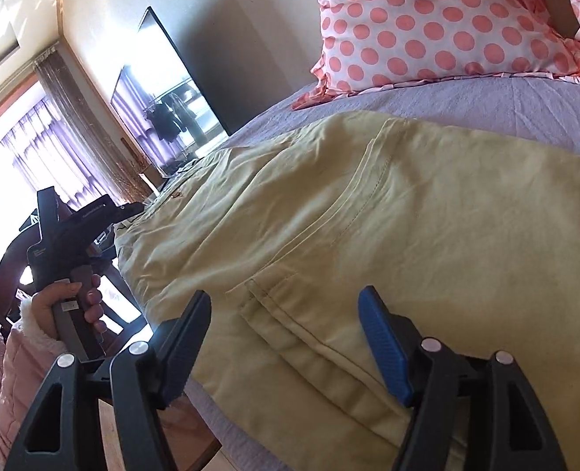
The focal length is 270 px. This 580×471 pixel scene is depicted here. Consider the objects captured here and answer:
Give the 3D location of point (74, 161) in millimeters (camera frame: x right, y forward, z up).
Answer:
(-2755, 2543, 907)

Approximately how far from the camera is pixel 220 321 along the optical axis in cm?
15.6

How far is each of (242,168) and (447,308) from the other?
0.810 ft

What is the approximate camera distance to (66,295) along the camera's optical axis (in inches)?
7.67

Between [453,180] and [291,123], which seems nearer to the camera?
[453,180]

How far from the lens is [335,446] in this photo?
83 mm

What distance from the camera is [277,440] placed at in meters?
0.094

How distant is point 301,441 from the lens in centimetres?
9.0

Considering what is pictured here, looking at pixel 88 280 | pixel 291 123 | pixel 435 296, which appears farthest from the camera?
pixel 291 123

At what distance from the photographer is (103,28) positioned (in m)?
1.412

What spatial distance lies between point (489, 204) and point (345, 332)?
10.9 centimetres

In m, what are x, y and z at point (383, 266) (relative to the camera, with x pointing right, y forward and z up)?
(0.049, 0.136, -0.016)

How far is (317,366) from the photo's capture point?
11.1 centimetres

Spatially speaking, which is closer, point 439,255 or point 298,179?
point 439,255

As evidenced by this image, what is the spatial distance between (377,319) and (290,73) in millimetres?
769

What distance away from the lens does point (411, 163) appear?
17.2 cm

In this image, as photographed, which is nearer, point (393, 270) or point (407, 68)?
point (393, 270)

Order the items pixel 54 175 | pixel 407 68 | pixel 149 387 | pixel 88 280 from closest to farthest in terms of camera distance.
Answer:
1. pixel 149 387
2. pixel 88 280
3. pixel 407 68
4. pixel 54 175

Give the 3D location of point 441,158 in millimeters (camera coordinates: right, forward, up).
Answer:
(106, 163, 53)

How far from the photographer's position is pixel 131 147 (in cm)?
265.7

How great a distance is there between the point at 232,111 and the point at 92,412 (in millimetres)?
966

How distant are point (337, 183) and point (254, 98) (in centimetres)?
80.3

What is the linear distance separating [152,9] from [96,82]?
8.113ft
